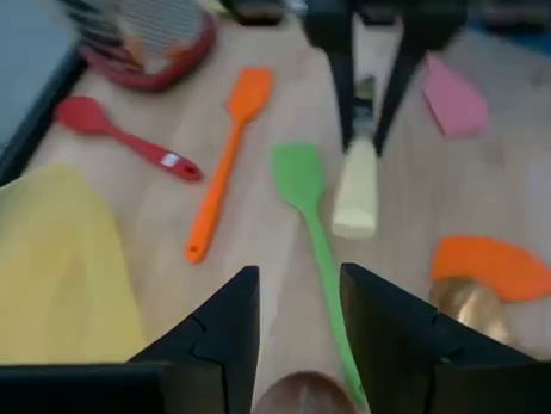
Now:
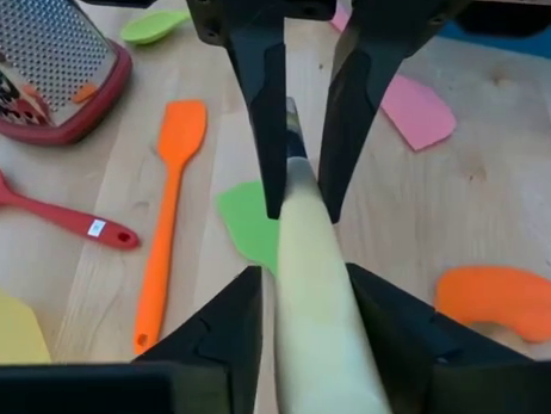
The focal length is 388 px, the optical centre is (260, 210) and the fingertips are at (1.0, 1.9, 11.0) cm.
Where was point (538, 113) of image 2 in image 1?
out of view
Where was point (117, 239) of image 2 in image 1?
[184, 171]
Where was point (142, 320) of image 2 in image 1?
[195, 235]
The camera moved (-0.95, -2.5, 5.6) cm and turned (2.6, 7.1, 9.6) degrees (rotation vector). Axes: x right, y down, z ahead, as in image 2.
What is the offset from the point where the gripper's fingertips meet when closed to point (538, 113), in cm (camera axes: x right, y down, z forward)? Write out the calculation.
In image 1: out of view, so can't triangulate
Depth ≈ 25.9 cm
Right of the camera ≈ 18.8 cm
Down from the camera ≈ -6.5 cm
From the fingertips = (right, down, depth) - fingertips = (18.8, -6.5, 25.9) - (1.0, 1.9, 11.0) = (17.8, -8.4, 14.9) cm
Between the fingers? no
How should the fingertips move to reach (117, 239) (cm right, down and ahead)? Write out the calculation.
In image 1: (184, 171)
Lens distortion: small
Without the rotation = (184, 171) rotated by (-2.6, -7.1, -9.6) degrees = (129, 205)
Shift in y = 205 - 239 = -34 px
Pixels from centre = 205 - 210 = -5 px
Depth = (focal length × move down - pixels from centre × move ahead) / shift = (388 × (-2.5) - (-5) × 5.6) / (-34) = (-970 - (-28)) / (-34) = -942 / (-34) = 27.7 cm
Right of the camera = (x - centre x) × depth / focal length = (117 - 260) × 27.7 / 388 = -10.2 cm
Down from the camera = (y - centre y) × depth / focal length = (239 - 210) × 27.7 / 388 = 2.1 cm
From the fingertips = (right, down, depth) - fingertips = (-10.2, 2.1, 27.7) - (1.0, 1.9, 11.0) = (-11.2, 0.2, 16.7) cm
Between the fingers? no
